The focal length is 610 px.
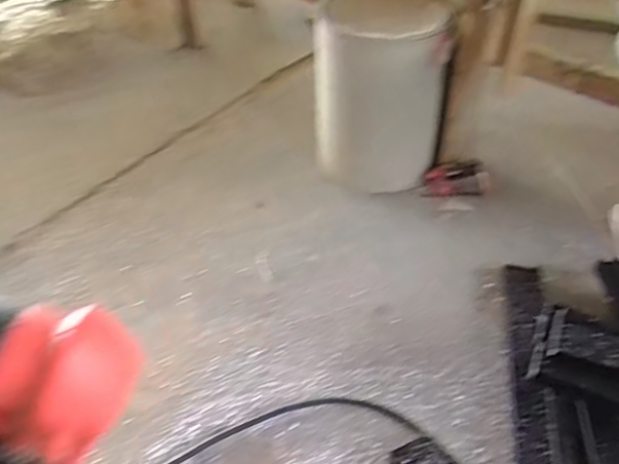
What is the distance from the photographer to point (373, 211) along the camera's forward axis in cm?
83.3

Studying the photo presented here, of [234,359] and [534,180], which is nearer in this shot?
[234,359]

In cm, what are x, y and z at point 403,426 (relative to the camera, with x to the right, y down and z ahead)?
(9.6, 19.7, 60.6)

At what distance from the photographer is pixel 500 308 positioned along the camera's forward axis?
27.79 inches

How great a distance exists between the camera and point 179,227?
82.7cm

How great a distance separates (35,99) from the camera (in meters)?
0.997

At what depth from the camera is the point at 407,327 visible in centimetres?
69.9

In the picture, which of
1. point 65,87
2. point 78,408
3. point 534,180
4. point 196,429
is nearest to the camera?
point 78,408

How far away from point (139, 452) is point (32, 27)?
78.5 cm

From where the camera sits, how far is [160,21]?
1120 mm

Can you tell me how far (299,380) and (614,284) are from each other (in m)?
0.391

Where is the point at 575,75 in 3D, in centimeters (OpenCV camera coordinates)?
(42.4, -25.0, 95.0)

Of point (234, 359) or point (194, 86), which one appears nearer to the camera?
point (234, 359)

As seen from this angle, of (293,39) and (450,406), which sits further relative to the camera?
(293,39)

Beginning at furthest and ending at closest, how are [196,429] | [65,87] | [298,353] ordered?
1. [65,87]
2. [298,353]
3. [196,429]

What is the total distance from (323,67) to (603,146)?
457 millimetres

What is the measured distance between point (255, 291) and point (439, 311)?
8.88 inches

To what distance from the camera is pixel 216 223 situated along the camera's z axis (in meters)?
0.836

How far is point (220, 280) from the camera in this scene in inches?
29.78

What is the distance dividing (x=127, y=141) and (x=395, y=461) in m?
0.641

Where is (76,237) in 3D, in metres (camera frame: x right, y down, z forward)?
(-0.300, 0.008, 0.805)

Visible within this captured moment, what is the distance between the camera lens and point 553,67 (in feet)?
3.162

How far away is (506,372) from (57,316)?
57.2cm
